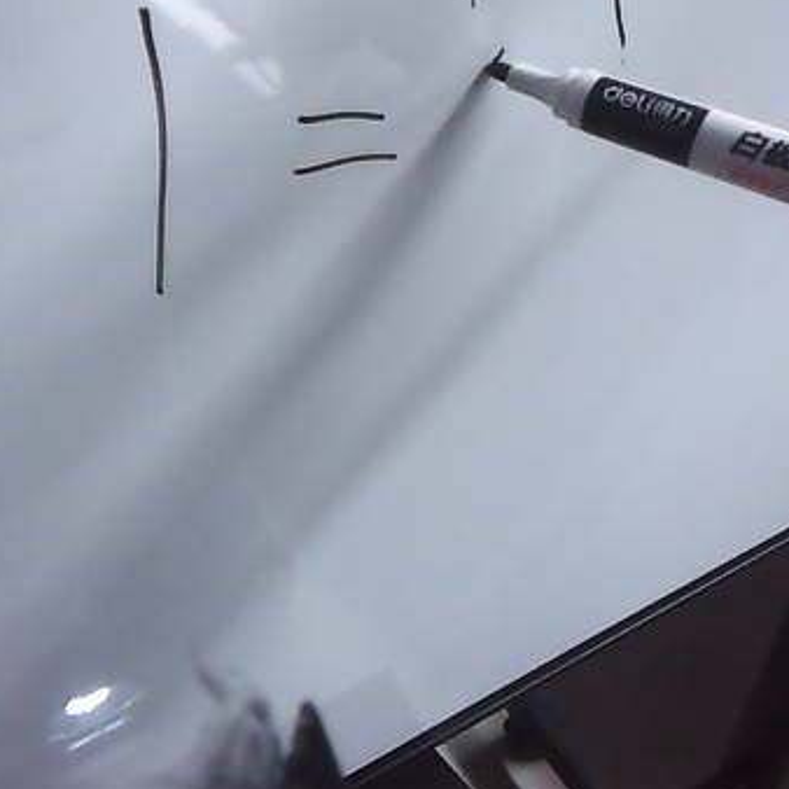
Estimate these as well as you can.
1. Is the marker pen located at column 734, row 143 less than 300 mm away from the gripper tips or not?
yep
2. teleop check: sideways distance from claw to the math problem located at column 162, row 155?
left: 0.041 m
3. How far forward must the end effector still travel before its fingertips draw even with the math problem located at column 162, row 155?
0.160 m
